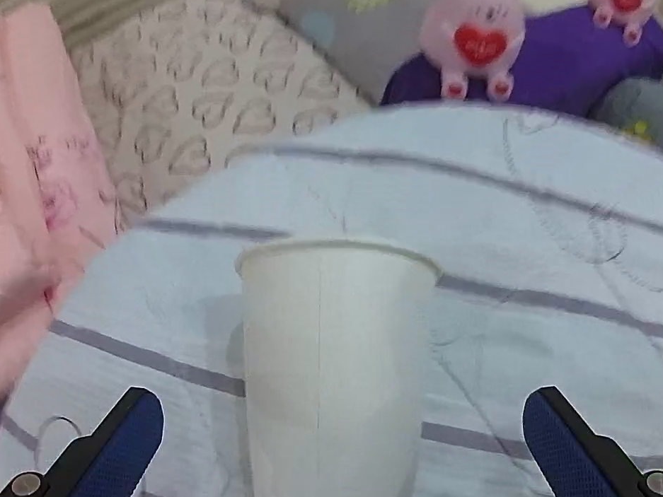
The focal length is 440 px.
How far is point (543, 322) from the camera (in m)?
0.184
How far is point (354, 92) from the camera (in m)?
0.835
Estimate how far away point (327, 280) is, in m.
0.123
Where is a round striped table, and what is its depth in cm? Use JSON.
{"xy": [562, 254], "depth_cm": 19.9}
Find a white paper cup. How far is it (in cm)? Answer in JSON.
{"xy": [332, 388], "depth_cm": 12.0}
